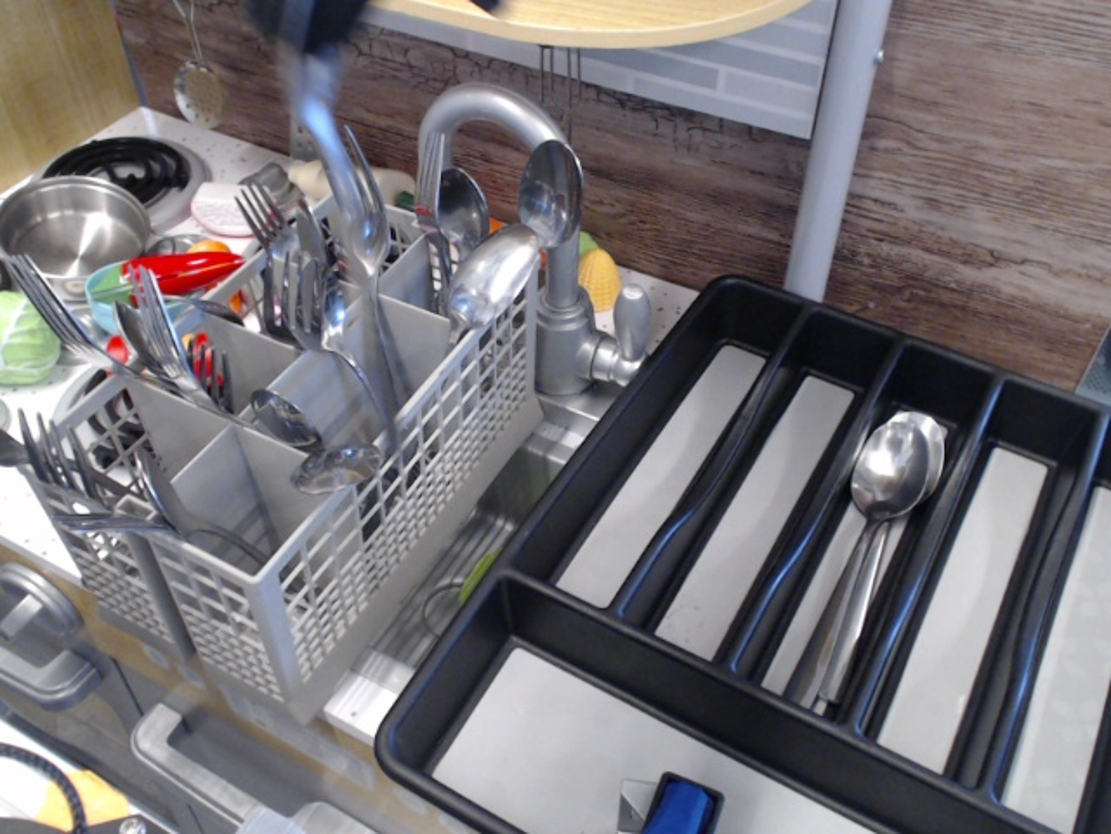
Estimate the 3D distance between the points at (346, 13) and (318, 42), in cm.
1.2
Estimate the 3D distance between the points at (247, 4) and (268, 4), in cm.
0.8
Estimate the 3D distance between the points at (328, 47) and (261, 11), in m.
0.022
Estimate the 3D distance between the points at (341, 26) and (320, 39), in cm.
0.7
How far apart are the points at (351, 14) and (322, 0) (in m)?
0.008
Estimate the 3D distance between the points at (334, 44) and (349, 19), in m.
0.009
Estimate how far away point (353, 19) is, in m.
0.281
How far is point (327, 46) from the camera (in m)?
0.286
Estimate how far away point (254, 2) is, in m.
0.284
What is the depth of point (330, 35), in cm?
28.3
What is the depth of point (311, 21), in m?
0.283
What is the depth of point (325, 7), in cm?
28.0
